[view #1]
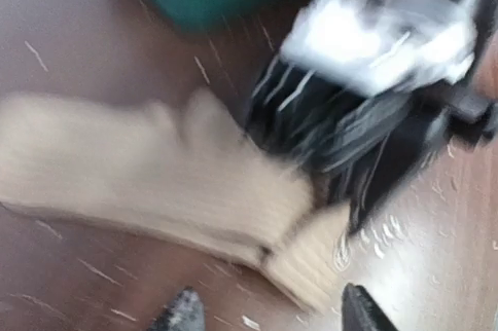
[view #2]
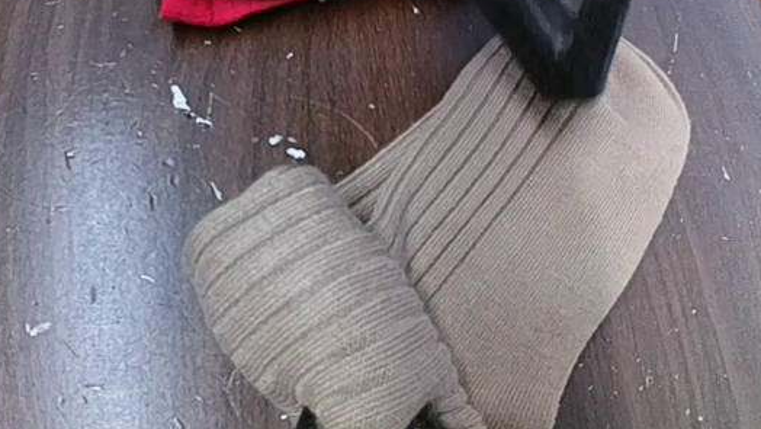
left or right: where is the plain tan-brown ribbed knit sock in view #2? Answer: right
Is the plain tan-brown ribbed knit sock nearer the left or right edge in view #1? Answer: left
